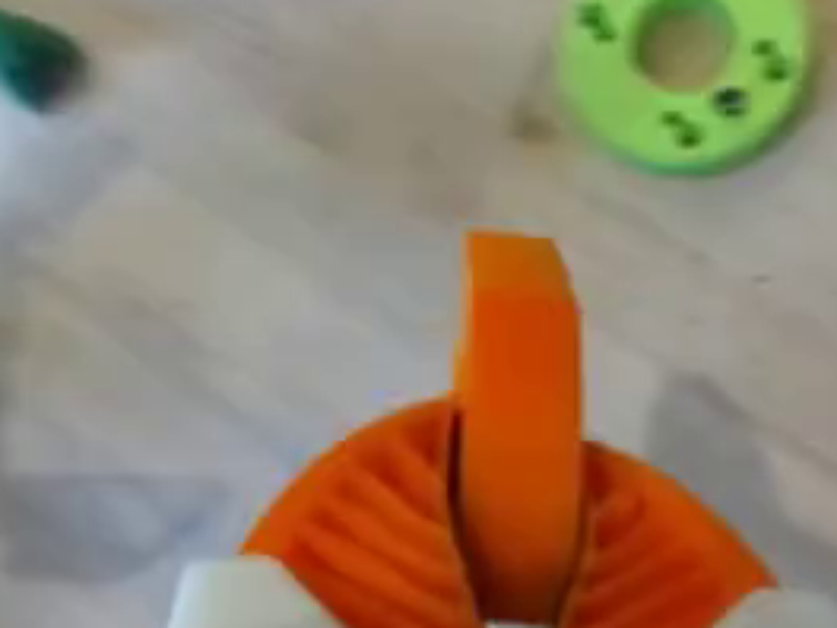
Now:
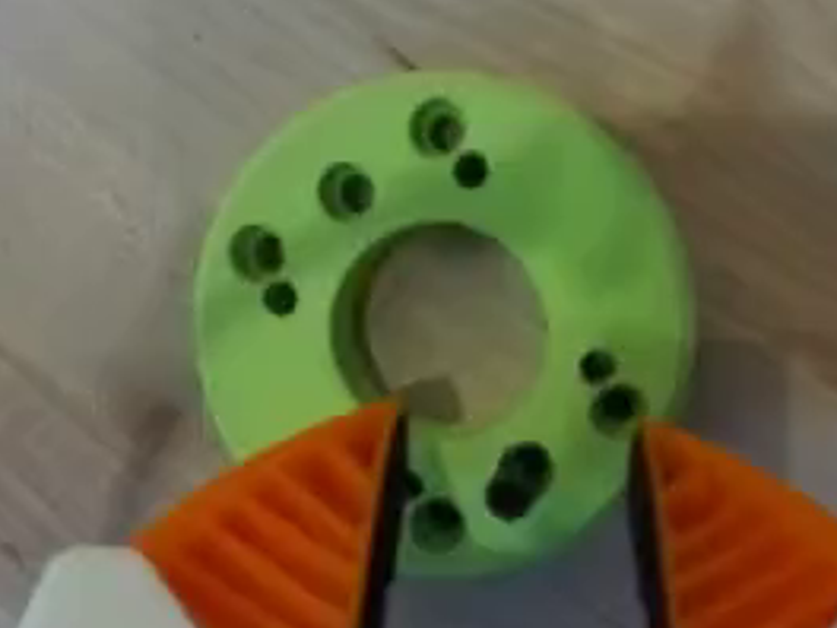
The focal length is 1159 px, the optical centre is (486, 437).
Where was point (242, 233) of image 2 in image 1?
[587, 10]
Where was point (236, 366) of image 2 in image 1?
[585, 72]
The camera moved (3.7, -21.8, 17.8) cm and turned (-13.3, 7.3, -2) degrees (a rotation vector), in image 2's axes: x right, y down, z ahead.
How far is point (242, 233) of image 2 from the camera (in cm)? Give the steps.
Match in image 1: (587, 10)
Lens distortion: small
Without the rotation = (587, 10) rotated by (13.3, -7.3, 2) degrees = (463, -327)
Parallax in y = -327 - 233 = -560 px
Pixels from centre = -327 - 437 = -764 px
Depth = (focal length · move down - pixels from centre · move ahead) / parallax = (1159 · (-21.8) - (-764) · 17.8) / (-560) = (-25266.2 - (-13599.2)) / (-560) = -11667 / (-560) = 20.8 cm
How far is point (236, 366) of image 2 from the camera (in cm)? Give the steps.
Match in image 1: (585, 72)
Lens distortion: small
Without the rotation = (585, 72) rotated by (13.3, -7.3, 2) degrees = (458, -250)
Parallax in y = -250 - 366 = -616 px
Pixels from centre = -250 - 437 = -687 px
Depth = (focal length · move down - pixels from centre · move ahead) / parallax = (1159 · (-21.8) - (-687) · 17.8) / (-616) = (-25266.2 - (-12228.6)) / (-616) = -13037.6 / (-616) = 21.2 cm
